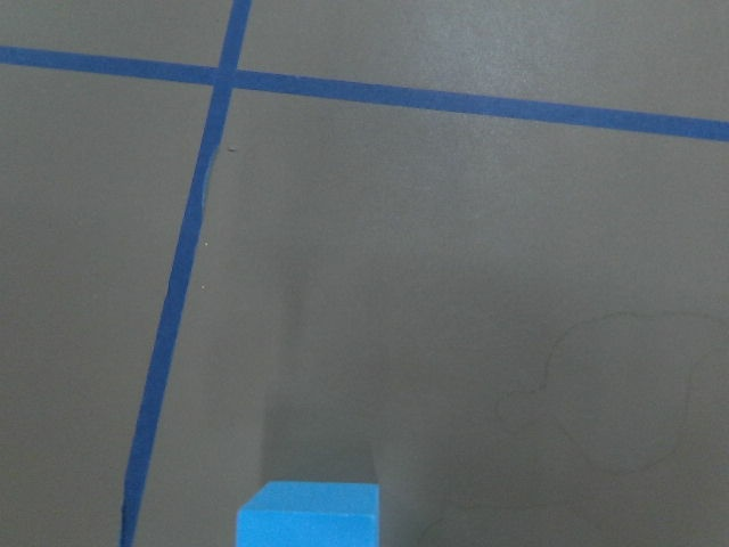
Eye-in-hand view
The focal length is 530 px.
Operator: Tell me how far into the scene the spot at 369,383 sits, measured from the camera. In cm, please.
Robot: About 24.0 centimeters from the camera.
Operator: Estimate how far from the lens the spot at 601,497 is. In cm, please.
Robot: 22.5 centimeters, roughly.
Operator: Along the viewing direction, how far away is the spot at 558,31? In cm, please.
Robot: That's 26.1 centimeters.
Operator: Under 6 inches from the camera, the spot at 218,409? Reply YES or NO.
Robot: NO.
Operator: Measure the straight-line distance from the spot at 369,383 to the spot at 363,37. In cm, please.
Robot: 17.3 centimeters or so.
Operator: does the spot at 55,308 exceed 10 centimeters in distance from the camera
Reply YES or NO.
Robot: YES.
